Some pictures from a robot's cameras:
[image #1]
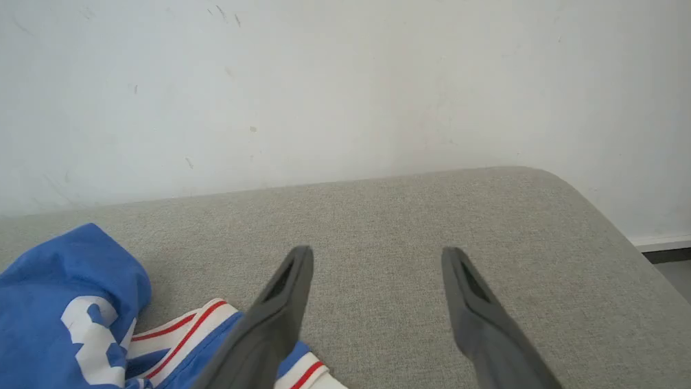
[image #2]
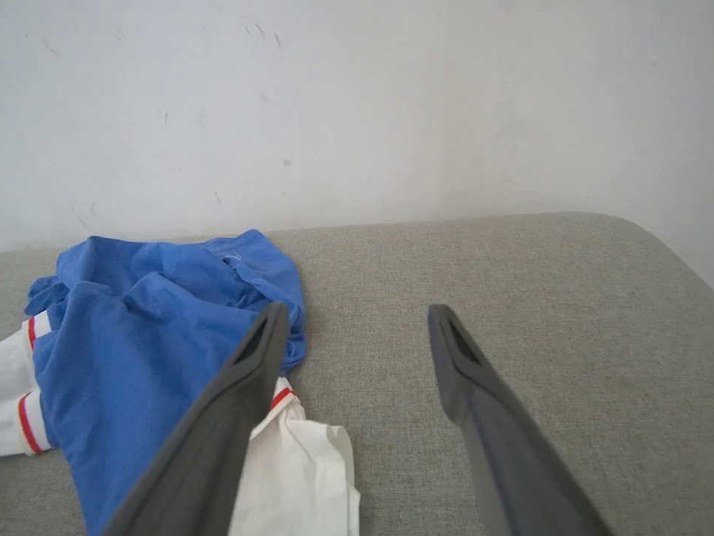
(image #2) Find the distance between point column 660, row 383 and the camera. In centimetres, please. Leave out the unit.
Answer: 24.7
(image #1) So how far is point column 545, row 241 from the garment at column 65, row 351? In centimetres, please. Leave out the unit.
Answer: 39.3
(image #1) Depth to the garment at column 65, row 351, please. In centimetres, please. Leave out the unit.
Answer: 21.9
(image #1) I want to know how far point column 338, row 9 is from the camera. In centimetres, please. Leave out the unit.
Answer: 46.1
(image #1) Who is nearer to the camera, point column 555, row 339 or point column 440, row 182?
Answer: point column 555, row 339
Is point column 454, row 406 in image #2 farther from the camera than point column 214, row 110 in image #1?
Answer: no
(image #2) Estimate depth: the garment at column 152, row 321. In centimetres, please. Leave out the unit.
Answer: 30.7
